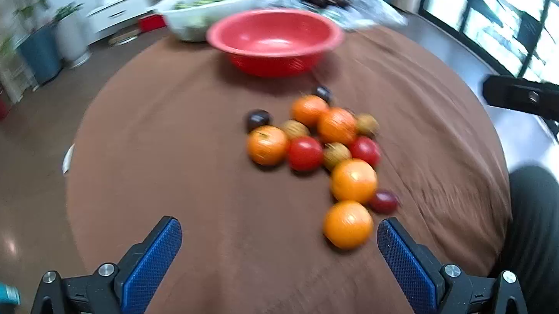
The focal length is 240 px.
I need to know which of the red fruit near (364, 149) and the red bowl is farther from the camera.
The red bowl.

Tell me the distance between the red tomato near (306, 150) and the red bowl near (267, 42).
266 mm.

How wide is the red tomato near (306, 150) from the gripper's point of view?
31 mm.

